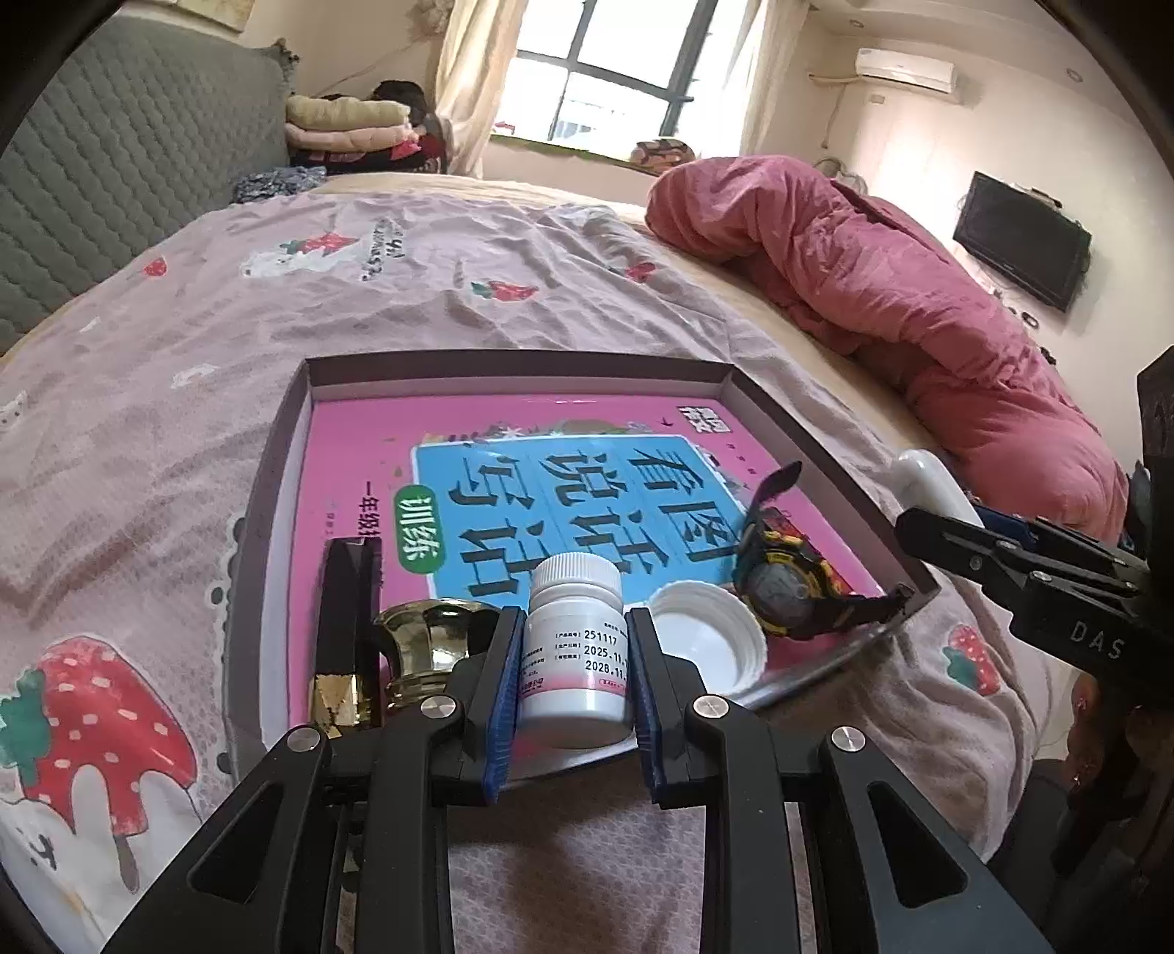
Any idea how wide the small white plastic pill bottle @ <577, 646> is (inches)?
1.0 in.
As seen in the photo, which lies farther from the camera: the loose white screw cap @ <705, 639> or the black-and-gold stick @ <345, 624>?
The loose white screw cap.
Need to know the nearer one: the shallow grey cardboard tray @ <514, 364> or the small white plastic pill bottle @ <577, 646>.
The small white plastic pill bottle.
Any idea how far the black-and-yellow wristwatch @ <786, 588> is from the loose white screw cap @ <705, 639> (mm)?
38 mm.
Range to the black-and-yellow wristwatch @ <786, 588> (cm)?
16.3 cm.
